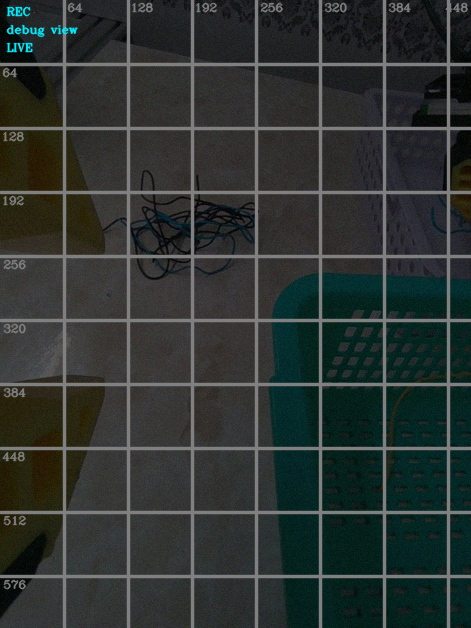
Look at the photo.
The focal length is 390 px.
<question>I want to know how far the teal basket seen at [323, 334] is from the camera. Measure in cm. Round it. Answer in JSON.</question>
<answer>{"result_cm": 23}</answer>
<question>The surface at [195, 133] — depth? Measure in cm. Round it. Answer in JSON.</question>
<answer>{"result_cm": 46}</answer>
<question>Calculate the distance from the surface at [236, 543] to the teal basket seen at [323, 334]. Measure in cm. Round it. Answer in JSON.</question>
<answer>{"result_cm": 13}</answer>
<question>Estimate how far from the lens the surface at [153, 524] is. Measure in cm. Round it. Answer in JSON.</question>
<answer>{"result_cm": 23}</answer>
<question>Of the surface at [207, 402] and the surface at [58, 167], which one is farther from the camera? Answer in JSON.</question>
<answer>{"result": "surface at [207, 402]"}</answer>
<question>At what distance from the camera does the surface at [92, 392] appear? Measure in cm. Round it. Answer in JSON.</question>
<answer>{"result_cm": 8}</answer>
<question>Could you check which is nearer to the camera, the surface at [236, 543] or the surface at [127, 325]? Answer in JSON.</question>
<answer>{"result": "surface at [236, 543]"}</answer>
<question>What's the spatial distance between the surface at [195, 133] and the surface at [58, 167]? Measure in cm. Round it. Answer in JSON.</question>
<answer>{"result_cm": 43}</answer>
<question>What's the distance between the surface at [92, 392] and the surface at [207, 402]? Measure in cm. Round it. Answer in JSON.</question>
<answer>{"result_cm": 20}</answer>
